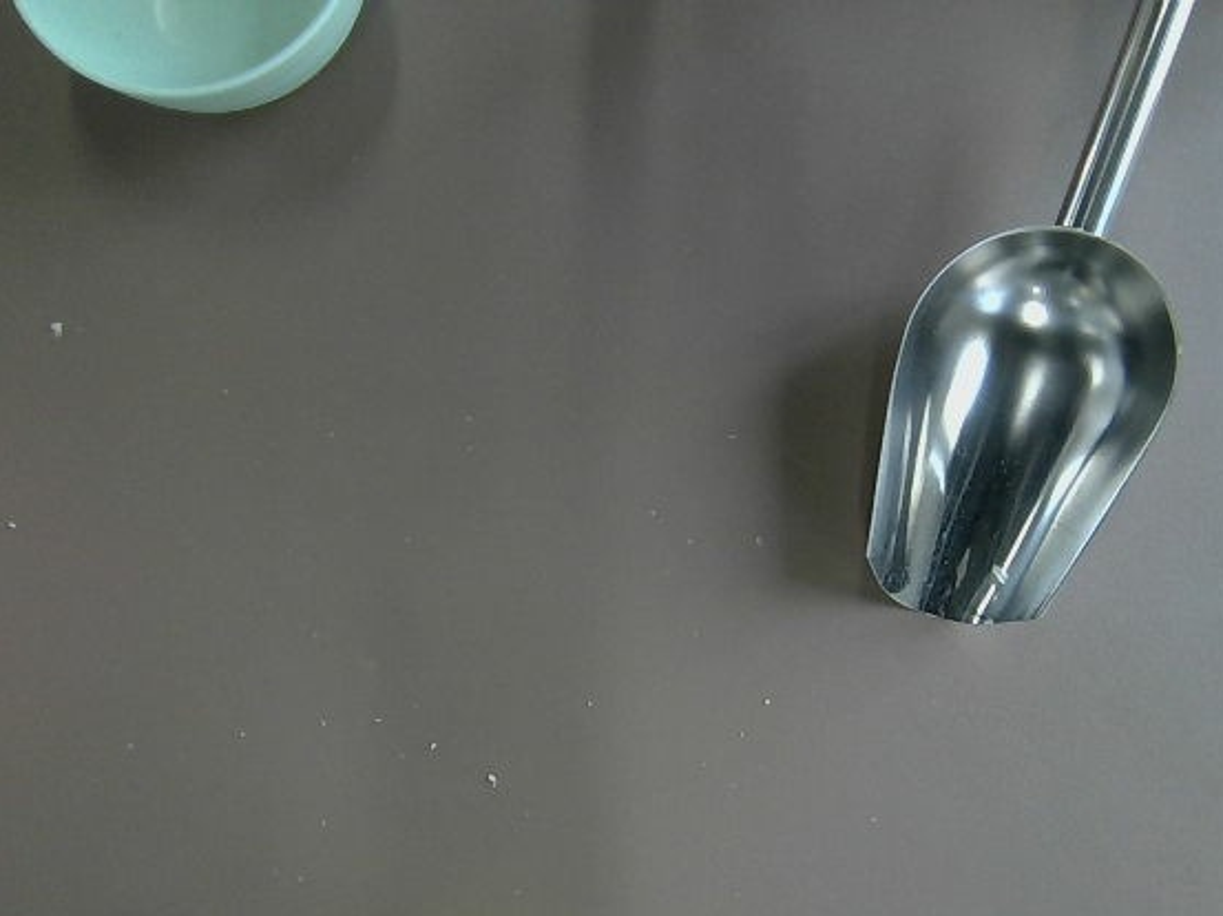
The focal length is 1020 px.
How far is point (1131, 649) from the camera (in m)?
0.396
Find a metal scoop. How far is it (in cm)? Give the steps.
Position in the image: (1027, 432)
Endpoints: (936, 275), (1176, 338)
Size in the image = √((1176 − 936)² + (338 − 275)²) = 248 px
True size ≈ 8.5 cm
Distance from the camera = focal length × true size / size in the image = 1020 × 8.5 / 248 = 35.0 cm
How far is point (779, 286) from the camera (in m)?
0.404
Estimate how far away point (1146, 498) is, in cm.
39.7
